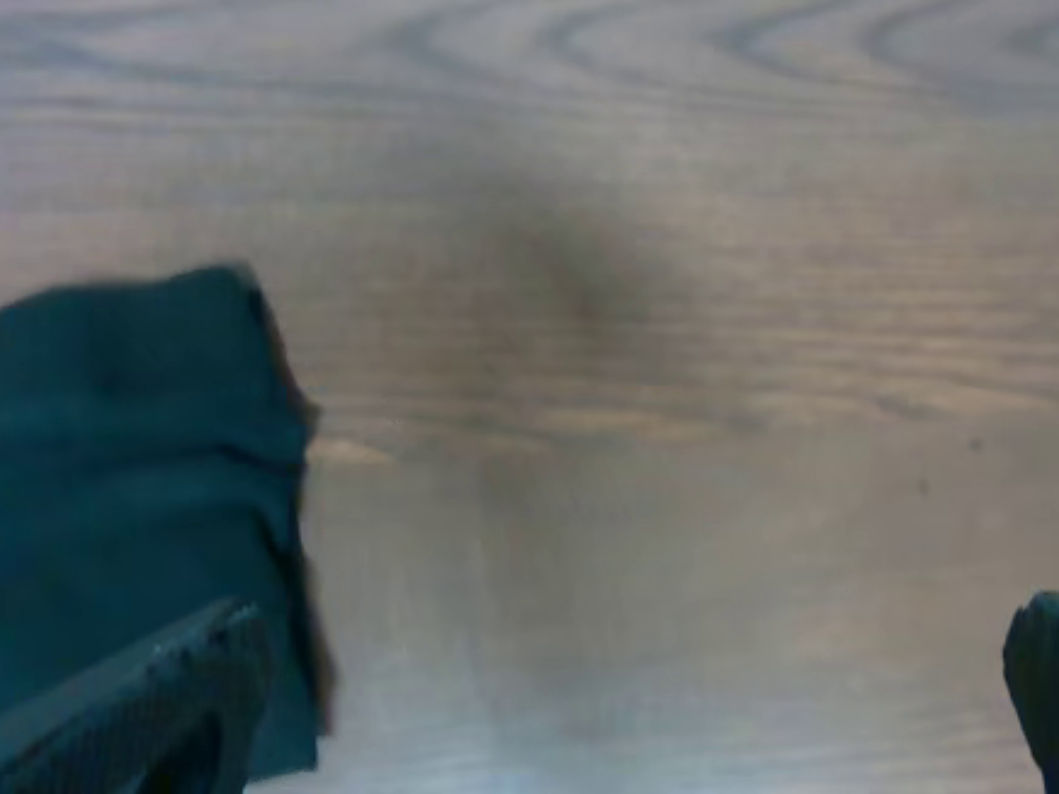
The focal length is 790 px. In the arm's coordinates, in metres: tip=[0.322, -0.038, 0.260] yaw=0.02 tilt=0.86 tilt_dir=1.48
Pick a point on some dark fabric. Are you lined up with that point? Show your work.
Dark fabric: pixel (83, 430)
Spot straight below the gripper: (556, 673)
Error right in the image ≈ -0.195 m
Error up in the image ≈ 0.087 m
Image right, in the arm's axes = (cos(yaw), sin(yaw)) = (cos(0.02), sin(0.02)) = (1.000, 0.020)
Image up, in the arm's axes = (-sin(yaw), cos(yaw)) = (-0.020, 1.000)
Move = error right · image right + error up · image up = -0.195 · (1.000, 0.020) + 0.087 · (-0.020, 1.000) = (-0.197, 0.083) m
Goal = tip + move = (0.322, -0.038) + (-0.197, 0.083) = (0.125, 0.045) m
Distance to move = √((-0.197)² + 0.083²) = 0.214 m
Lined up (within 0.02 m)? 0.214 ≥ 0.02, so no
